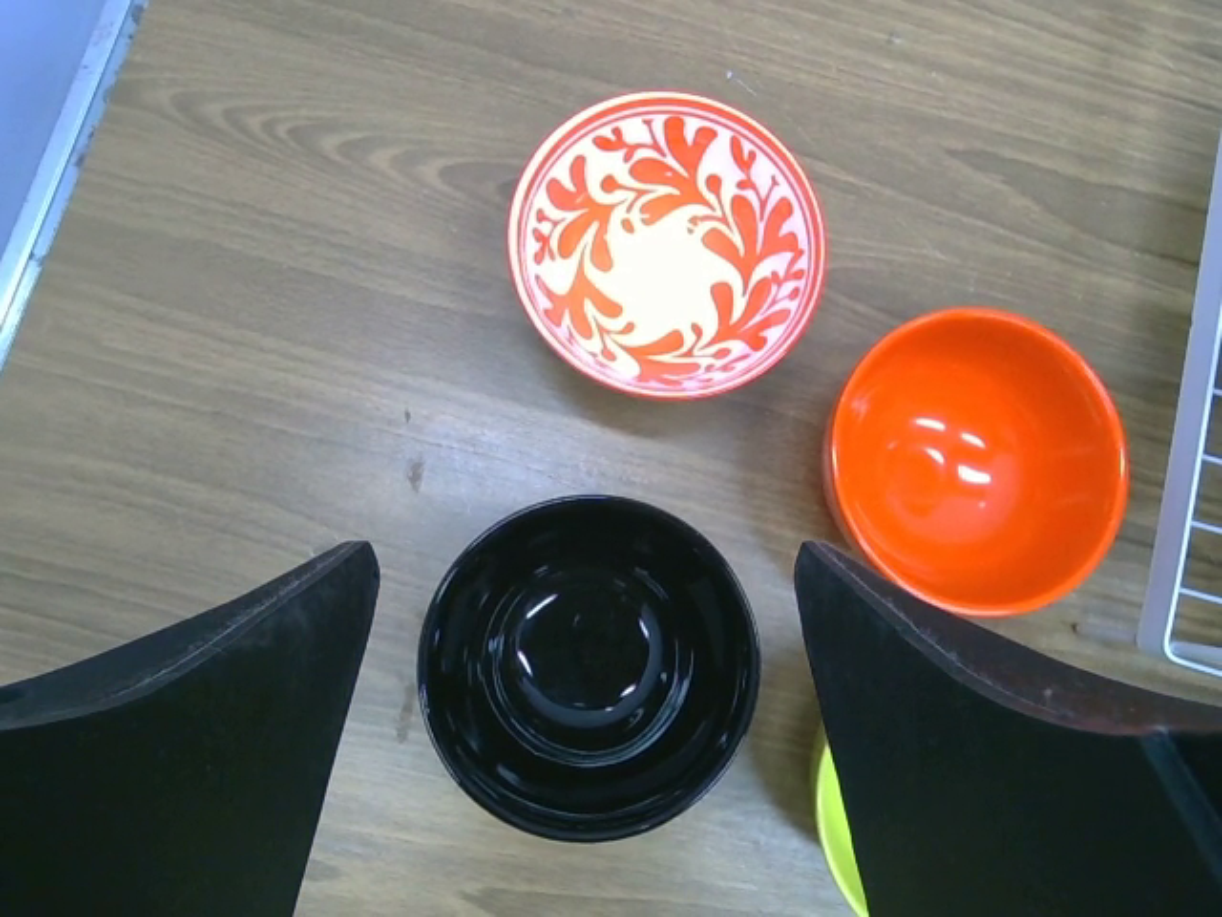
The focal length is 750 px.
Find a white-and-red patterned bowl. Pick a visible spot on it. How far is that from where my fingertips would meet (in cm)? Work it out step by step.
Where the fingertips would meet: at (583, 562), depth ~ 14.9 cm
White-and-red patterned bowl: at (669, 247), depth ~ 30.8 cm
Forward = object depth - fingertip depth = 30.8 - 14.9 = 15.9 cm
Right of the fingertips ~ 2.8 cm
Down from the fingertips ~ -11.0 cm
Straight-line distance = sqrt(forward**2 + right**2 + down**2) = sqrt(15.9**2 + 2.8**2 + (-11.0)**2) = 19.5 cm
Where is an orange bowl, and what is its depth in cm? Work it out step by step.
Pixel: (978, 463)
Edge pixels: (842, 392), (1116, 529)
Apparent span = sqrt((1116 - 842)**2 + (529 - 392)**2) = 306 px
Actual span ~ 11.0 cm
Depth = focal length * actual span / apparent span = 750 * 11.0 / 306 = 27.0 cm
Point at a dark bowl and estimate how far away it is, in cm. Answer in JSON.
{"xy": [587, 667], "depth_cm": 28.6}
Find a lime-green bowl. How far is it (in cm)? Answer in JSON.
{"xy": [825, 807], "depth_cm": 25.9}
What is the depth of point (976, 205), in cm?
33.9
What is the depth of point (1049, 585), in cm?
26.4
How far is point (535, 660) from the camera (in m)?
0.28
